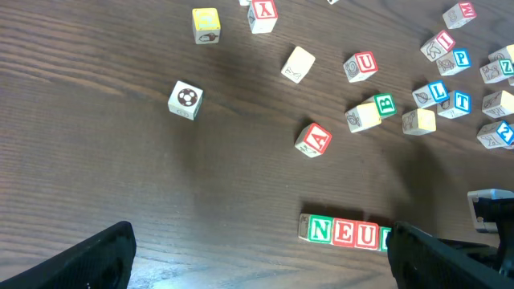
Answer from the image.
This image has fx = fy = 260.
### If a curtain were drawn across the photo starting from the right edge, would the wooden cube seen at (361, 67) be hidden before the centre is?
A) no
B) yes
B

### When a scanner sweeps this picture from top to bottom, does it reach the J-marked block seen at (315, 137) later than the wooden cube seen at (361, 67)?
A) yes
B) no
A

